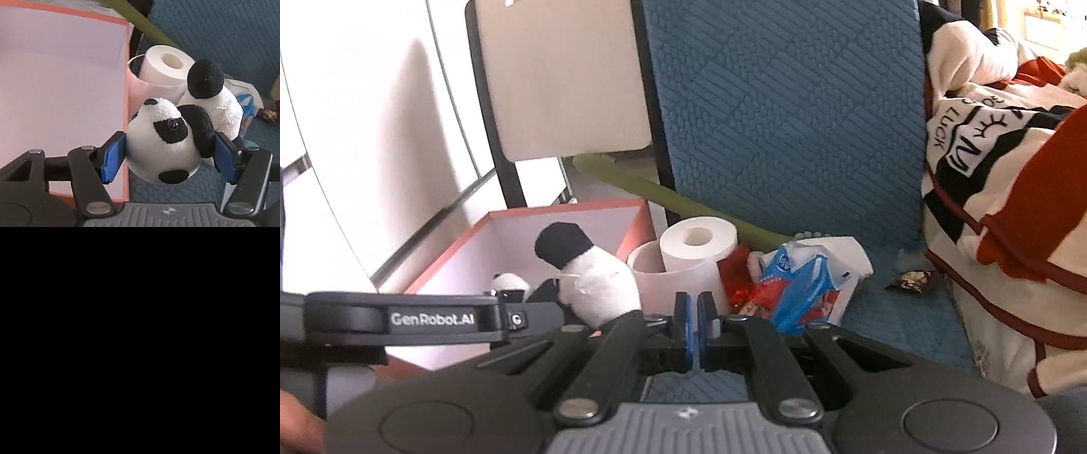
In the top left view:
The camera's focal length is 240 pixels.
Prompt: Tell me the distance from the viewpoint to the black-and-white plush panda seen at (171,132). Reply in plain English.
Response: Close to 5.1 inches.

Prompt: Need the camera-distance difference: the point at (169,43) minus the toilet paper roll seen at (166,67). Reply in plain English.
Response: Something like 2.3 inches.

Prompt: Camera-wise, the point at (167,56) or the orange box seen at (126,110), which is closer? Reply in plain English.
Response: That's the orange box seen at (126,110).

